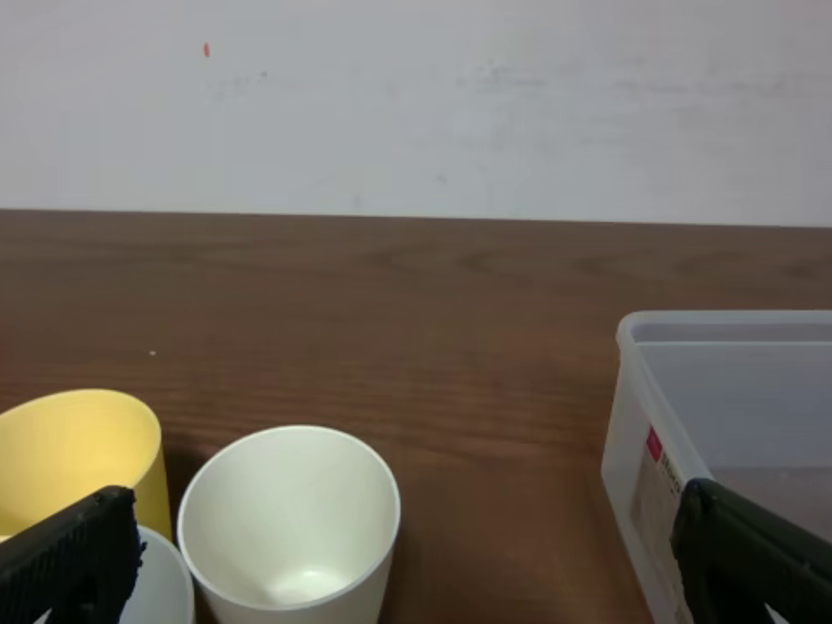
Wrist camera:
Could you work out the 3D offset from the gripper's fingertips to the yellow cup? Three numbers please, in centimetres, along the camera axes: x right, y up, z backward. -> (-14.2, -2.4, -15.2)
